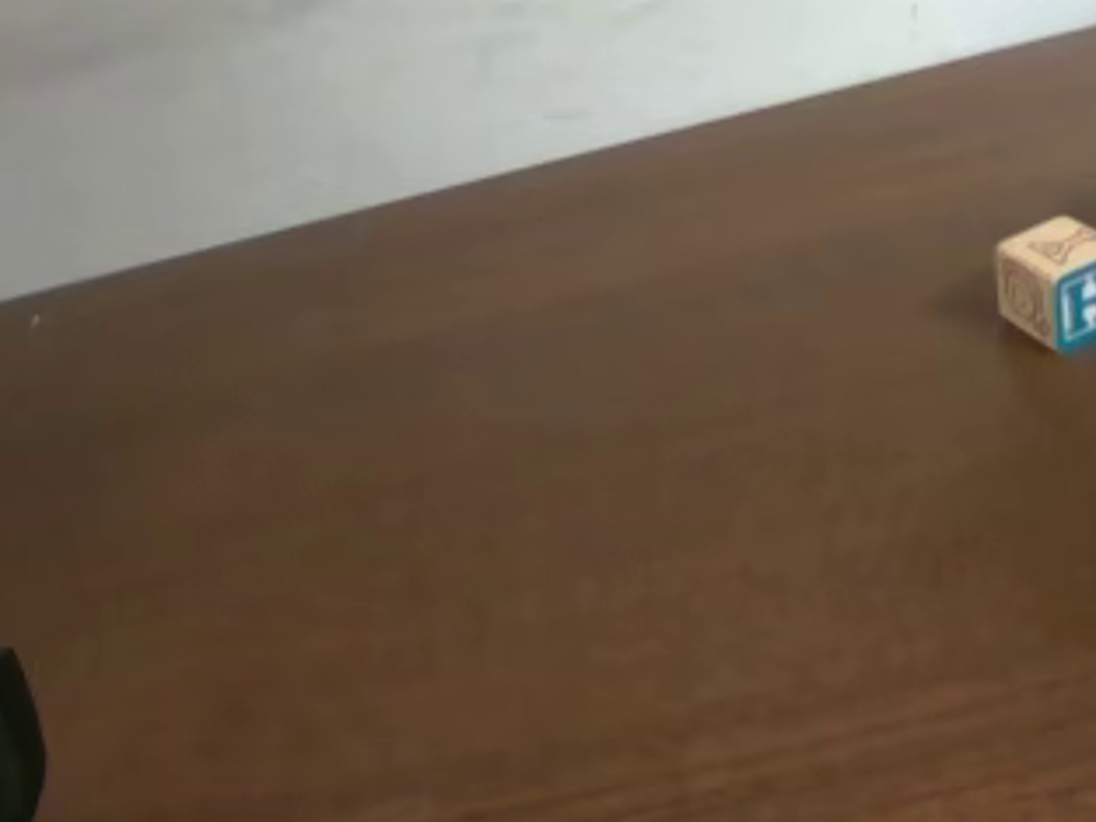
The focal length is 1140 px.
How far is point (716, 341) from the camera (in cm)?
44.4
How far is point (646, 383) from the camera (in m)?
0.432
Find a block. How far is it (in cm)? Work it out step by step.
Pixel: (1062, 264)
Endpoints: (1040, 224), (1089, 340)
Apparent span = √((1089 − 1040)² + (340 − 224)²) = 126 px
Physical span ≈ 4.2 cm
Distance = focal length × physical span / apparent span = 1140 × 4.2 / 126 = 38.0 cm
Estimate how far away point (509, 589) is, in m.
0.356
